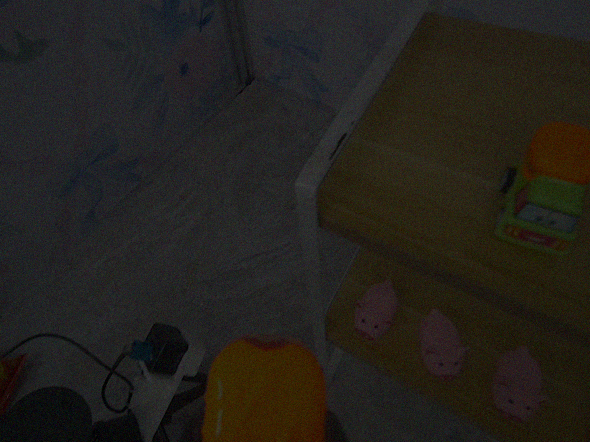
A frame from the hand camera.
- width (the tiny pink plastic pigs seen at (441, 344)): 3.4 centimetres
